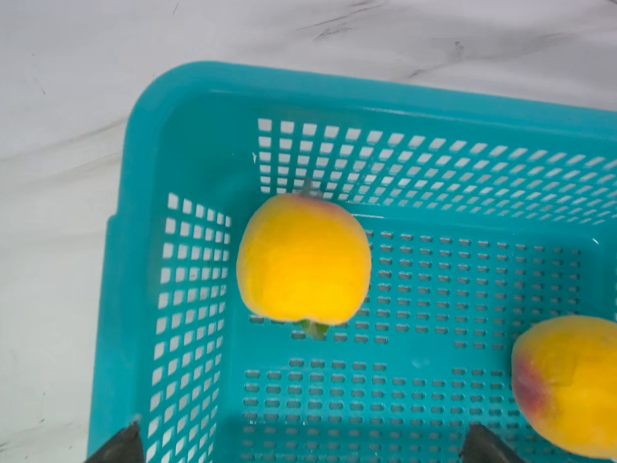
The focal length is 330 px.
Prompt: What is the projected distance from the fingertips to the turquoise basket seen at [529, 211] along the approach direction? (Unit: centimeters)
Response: 15.6 cm.

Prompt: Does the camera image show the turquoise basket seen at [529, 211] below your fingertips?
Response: No.

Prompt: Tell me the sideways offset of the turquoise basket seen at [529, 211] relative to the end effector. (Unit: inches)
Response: Right: 6.4 in.

